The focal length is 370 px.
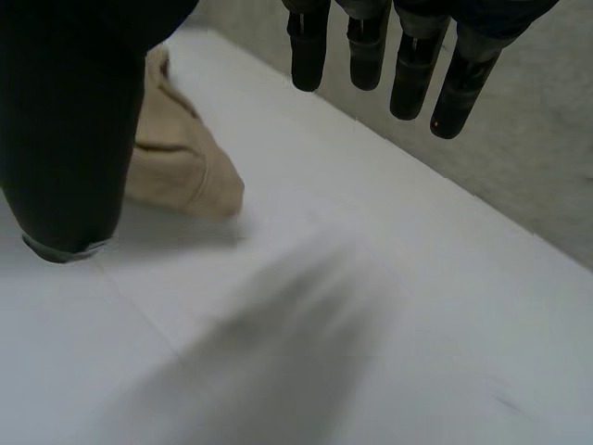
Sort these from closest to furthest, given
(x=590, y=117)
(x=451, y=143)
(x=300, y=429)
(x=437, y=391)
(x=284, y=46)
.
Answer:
(x=300, y=429) < (x=437, y=391) < (x=590, y=117) < (x=451, y=143) < (x=284, y=46)

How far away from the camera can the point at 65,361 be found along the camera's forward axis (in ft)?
0.593

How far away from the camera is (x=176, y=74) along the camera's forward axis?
51.5cm

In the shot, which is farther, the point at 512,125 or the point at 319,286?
the point at 512,125

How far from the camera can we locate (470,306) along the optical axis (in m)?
0.344

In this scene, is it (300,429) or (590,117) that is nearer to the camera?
(300,429)

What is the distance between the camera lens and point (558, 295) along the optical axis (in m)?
0.433

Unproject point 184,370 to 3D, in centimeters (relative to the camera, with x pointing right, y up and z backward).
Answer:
(-6.0, -8.3, -20.0)

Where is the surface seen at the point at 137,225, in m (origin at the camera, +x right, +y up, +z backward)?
(-0.115, -0.005, -0.269)

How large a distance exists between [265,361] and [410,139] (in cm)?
51.9

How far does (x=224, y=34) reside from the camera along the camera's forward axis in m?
0.793

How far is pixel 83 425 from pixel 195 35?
72.2 centimetres

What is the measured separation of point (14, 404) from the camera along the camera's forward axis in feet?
0.526

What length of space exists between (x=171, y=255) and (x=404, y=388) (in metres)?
0.184

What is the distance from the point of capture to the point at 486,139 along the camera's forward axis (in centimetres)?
56.6

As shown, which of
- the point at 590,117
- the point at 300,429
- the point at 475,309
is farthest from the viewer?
the point at 590,117

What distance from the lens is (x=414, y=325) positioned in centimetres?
29.4

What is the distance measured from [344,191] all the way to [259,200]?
12.1 cm

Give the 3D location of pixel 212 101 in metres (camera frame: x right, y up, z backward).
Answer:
(-0.108, 0.159, -0.490)

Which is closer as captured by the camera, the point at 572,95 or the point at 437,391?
the point at 437,391

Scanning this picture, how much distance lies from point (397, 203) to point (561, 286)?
231 millimetres

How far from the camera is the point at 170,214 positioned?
0.952 ft

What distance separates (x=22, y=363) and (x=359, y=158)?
446mm
